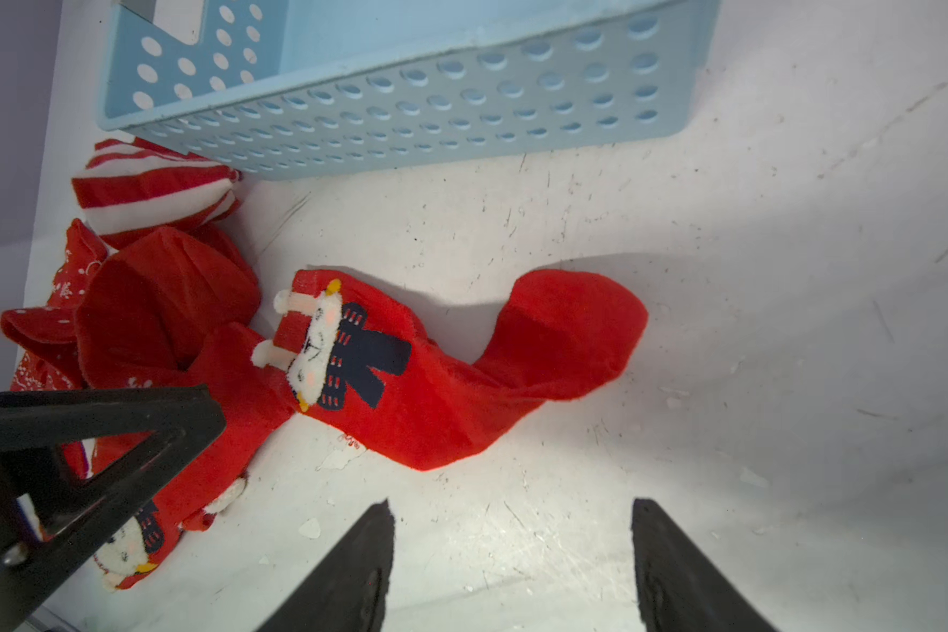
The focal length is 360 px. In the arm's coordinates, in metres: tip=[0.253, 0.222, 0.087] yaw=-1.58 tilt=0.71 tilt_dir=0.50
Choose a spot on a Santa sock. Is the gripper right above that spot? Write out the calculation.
Santa sock: pixel (355, 364)
Going straight down, the gripper lands at: (574, 460)
Offset right in the picture ≈ -0.121 m
Offset up in the picture ≈ 0.040 m
Picture right, in the arm's axes = (cos(yaw), sin(yaw)) = (cos(-1.58), sin(-1.58)) = (-0.009, -1.000)
Picture up, in the arm's axes = (-sin(yaw), cos(yaw)) = (1.000, -0.009)
Move = offset right × picture right + offset up × picture up = -0.121 × (-0.009, -1.000) + 0.040 × (1.000, -0.009) = (0.041, 0.121) m
Target = tip + move = (0.253, 0.222) + (0.041, 0.121) = (0.294, 0.343) m
Length of the move = √(0.041² + 0.121²) = 0.128 m
Lined up (within 0.02 m)? 0.128 ≥ 0.02, so no
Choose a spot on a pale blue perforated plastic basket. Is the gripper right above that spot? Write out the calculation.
Pale blue perforated plastic basket: pixel (309, 88)
Going straight down, the gripper lands at: (574, 460)
Offset right in the picture ≈ -0.081 m
Offset up in the picture ≈ 0.136 m
Picture right, in the arm's axes = (cos(yaw), sin(yaw)) = (cos(-1.58), sin(-1.58)) = (-0.009, -1.000)
Picture up, in the arm's axes = (-sin(yaw), cos(yaw)) = (1.000, -0.009)
Move = offset right × picture right + offset up × picture up = -0.081 × (-0.009, -1.000) + 0.136 × (1.000, -0.009) = (0.137, 0.080) m
Target = tip + move = (0.253, 0.222) + (0.137, 0.080) = (0.390, 0.302) m
Length of the move = √(0.137² + 0.080²) = 0.159 m
Lined up (within 0.02 m)? 0.159 ≥ 0.02, so no
